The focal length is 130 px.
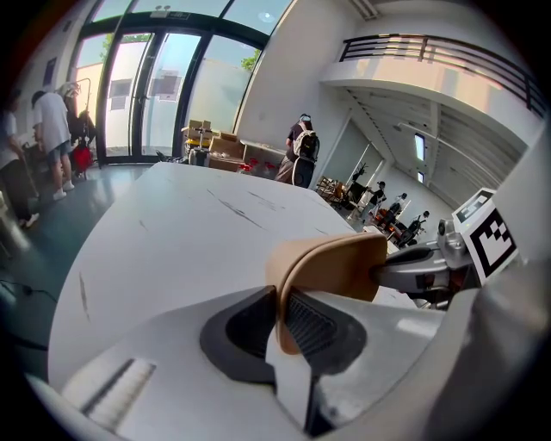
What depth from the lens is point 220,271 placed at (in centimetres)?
16.6

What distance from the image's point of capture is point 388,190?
427.1cm

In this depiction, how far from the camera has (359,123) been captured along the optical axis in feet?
8.274

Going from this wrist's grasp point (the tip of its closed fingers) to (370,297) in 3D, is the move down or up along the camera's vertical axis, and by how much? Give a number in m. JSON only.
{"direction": "down", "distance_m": 0.044}

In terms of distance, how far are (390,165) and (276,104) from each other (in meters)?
5.124

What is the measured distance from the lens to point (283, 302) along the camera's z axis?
0.314ft

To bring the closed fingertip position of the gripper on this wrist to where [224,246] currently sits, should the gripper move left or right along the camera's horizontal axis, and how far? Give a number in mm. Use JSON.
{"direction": "left", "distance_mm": 94}

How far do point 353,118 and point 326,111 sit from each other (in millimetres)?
928

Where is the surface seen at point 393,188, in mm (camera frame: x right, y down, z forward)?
(4647, -1389, 4112)

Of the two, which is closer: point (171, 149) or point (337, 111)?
point (171, 149)

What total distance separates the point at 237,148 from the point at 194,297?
81.87 inches

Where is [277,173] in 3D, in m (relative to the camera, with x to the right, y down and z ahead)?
(0.003, -0.805, 2.046)

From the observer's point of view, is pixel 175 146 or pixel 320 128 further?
pixel 320 128

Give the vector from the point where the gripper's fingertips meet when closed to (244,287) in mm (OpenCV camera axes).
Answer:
(-52, 34, 52)

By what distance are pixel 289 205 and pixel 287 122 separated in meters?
2.410

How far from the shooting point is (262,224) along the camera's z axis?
282 mm

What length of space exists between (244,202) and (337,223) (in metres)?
0.328

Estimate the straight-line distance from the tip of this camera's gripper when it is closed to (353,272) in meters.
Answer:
0.100

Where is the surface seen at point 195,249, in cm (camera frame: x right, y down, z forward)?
(-12.4, 4.0, 17.5)

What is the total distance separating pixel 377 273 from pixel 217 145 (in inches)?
82.16

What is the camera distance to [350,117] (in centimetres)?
237.1

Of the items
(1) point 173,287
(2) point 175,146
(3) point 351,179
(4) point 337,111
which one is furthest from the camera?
(3) point 351,179

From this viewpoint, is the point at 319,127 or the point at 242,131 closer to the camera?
the point at 242,131

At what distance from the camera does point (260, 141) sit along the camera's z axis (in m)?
2.098

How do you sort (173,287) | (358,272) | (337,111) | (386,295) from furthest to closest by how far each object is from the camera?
(337,111)
(386,295)
(358,272)
(173,287)

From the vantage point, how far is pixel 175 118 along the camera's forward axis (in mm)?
1406

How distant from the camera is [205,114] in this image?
5.335ft
